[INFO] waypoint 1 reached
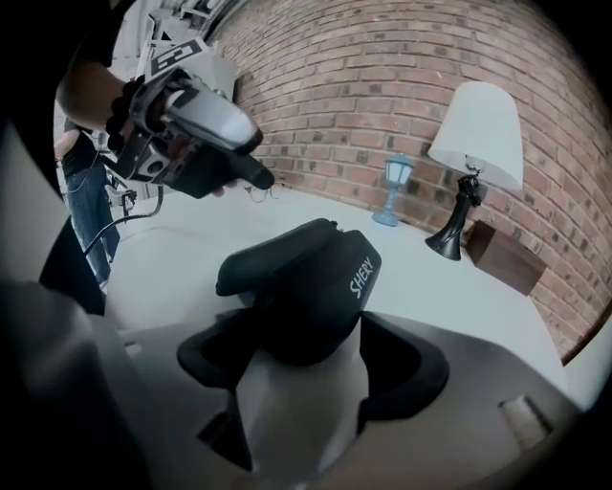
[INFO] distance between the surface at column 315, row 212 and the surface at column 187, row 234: 30.3 centimetres
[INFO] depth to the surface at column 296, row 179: 61.6 centimetres
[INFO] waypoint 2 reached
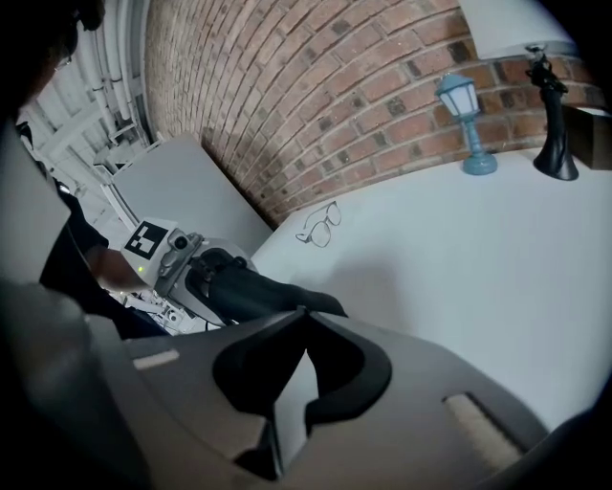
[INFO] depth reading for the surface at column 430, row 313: 10.9 centimetres
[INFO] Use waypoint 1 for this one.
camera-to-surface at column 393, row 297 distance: 14.8 centimetres
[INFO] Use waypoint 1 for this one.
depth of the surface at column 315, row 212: 38.9 centimetres
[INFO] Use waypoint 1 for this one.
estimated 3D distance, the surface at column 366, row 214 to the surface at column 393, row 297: 33.2 centimetres
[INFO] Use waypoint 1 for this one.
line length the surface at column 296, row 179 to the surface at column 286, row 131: 23.0 centimetres
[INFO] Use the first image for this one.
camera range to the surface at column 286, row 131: 55.8 centimetres
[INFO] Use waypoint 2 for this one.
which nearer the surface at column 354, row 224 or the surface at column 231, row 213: the surface at column 354, row 224
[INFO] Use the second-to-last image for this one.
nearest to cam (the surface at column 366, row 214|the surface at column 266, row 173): the surface at column 266, row 173
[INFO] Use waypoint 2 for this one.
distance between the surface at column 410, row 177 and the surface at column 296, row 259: 36.1 centimetres
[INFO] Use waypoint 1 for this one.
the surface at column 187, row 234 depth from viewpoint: 22.4 centimetres
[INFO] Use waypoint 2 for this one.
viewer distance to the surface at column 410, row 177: 30.9 centimetres
